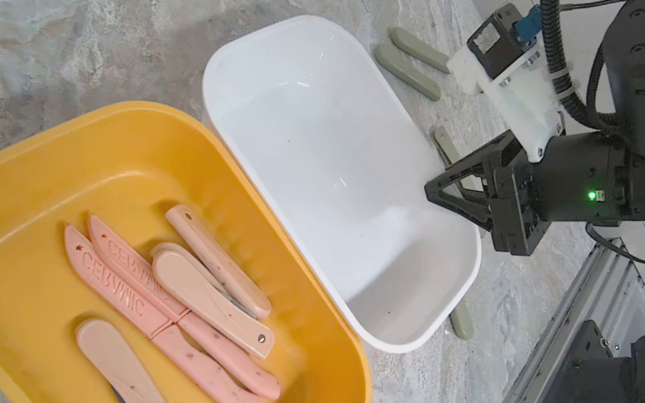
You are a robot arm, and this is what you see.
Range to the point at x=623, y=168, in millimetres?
about 253 millimetres
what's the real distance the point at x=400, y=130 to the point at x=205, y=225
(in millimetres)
about 186 millimetres
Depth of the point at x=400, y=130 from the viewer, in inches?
about 15 inches
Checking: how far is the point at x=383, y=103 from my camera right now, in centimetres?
about 38 centimetres
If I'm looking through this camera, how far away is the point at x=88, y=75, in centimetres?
about 31 centimetres
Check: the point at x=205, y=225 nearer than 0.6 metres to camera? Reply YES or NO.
YES
